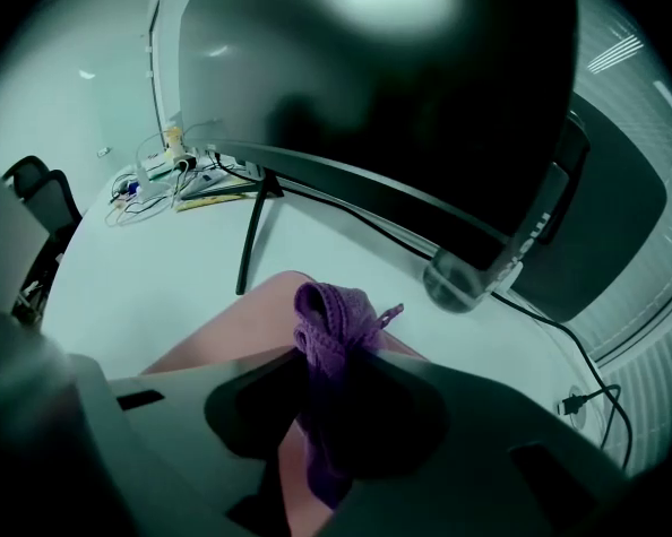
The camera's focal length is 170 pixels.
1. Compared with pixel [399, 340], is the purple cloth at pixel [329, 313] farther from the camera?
no
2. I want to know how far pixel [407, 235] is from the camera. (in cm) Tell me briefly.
Along the camera's viewing axis, pixel [407, 235] is 24.8 cm out.
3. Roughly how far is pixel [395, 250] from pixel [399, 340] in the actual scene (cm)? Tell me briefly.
The distance separating pixel [395, 250] and pixel [399, 340] is roughly 12.6 cm.
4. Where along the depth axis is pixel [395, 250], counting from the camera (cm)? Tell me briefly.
The distance from the camera to pixel [395, 250] is 22.8 cm.
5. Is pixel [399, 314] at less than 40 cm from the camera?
yes
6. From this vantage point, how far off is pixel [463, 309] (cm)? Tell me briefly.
The estimated depth of pixel [463, 309] from the camera is 15.5 cm.
